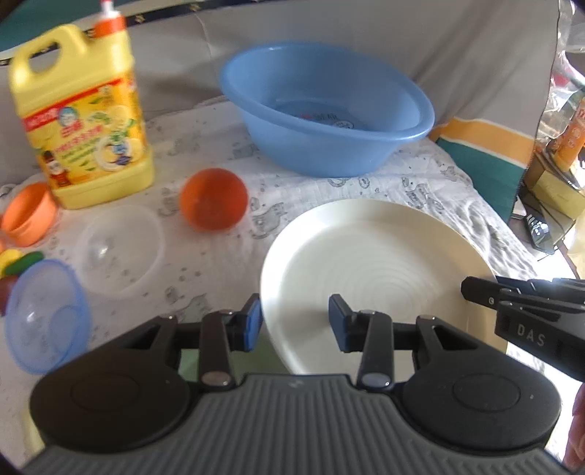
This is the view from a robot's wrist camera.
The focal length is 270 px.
From the image, the width of the orange bowl is estimated at 2.7 inches.
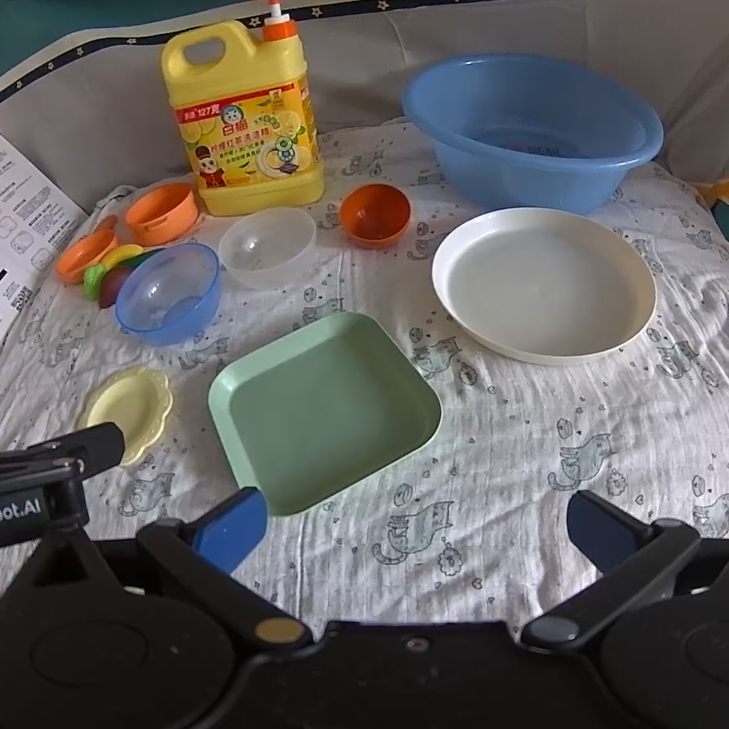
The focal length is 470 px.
From the image, the width of the green square plate at 324,409 is estimated at 5.7 inches.
